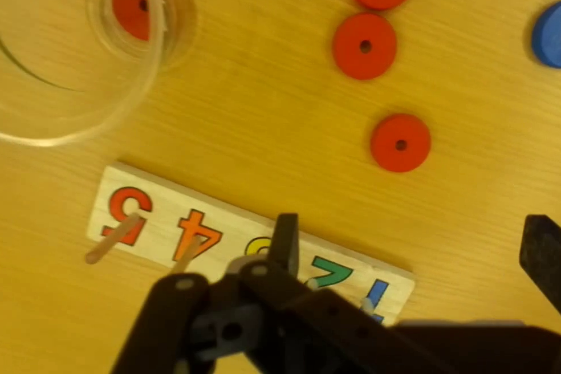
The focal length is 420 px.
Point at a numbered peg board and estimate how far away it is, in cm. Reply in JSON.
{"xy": [183, 213], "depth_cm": 26.9}
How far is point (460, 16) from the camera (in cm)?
24.2
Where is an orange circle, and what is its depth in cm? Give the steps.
Position in the image: (365, 39)
Endpoints: (364, 13), (364, 79)
Apparent span = 79 - 13 = 66 px
True span: about 3.6 cm
Depth = focal length * true span / apparent span = 420 * 3.6 / 66 = 22.9 cm
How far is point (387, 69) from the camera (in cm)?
25.2
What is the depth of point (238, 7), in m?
0.238
